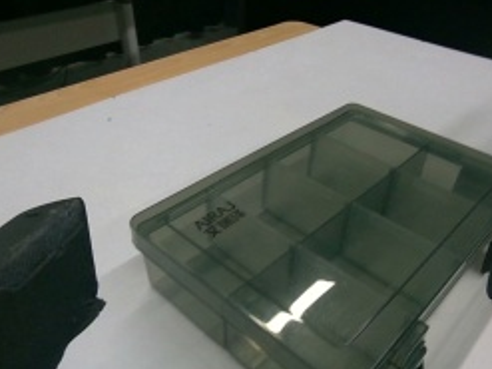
I'm curious how wide the box at (333, 250) is. [centimetres] No need to be exact. -> 14 centimetres
distance from camera to the box at (333, 250), in centimetres? No need to be exact. -> 25 centimetres
